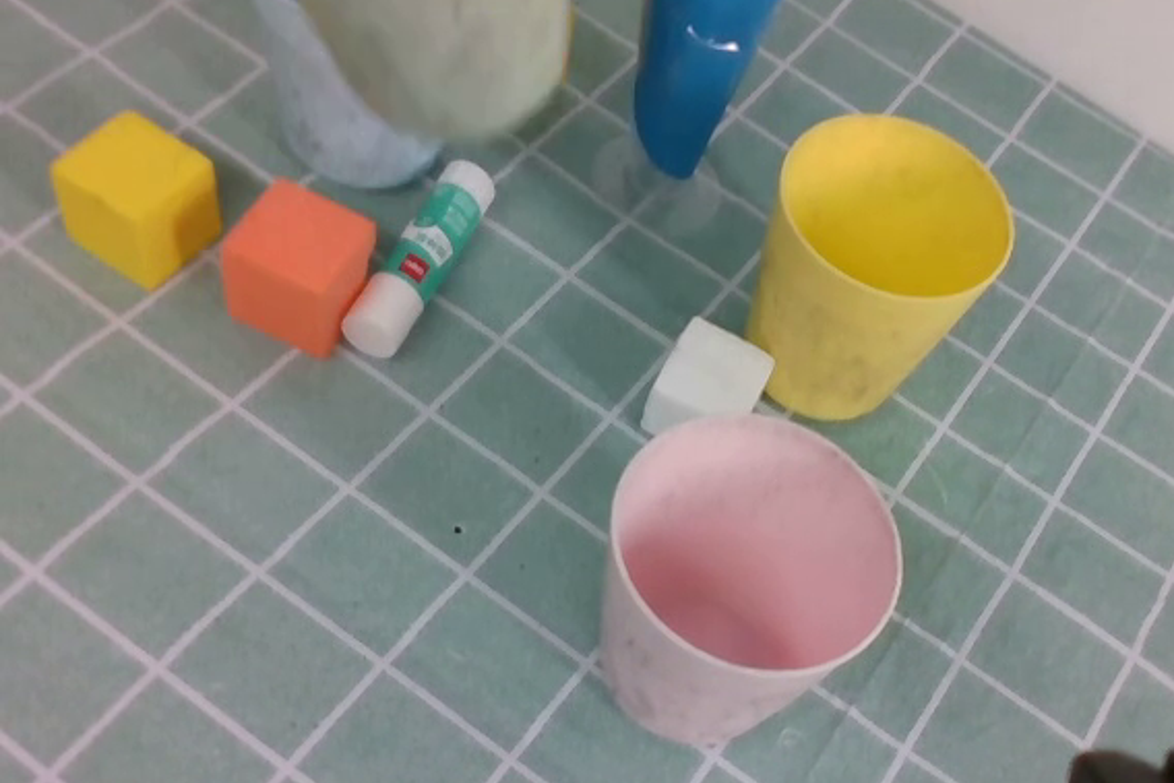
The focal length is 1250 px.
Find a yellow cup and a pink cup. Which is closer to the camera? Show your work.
Yellow cup: pixel (889, 255), depth ≈ 45.9 cm
Pink cup: pixel (755, 575), depth ≈ 39.8 cm
Comparison: 39.8 < 45.9
Answer: pink cup
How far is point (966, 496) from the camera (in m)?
0.466
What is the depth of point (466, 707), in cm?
38.6
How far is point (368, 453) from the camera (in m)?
0.422
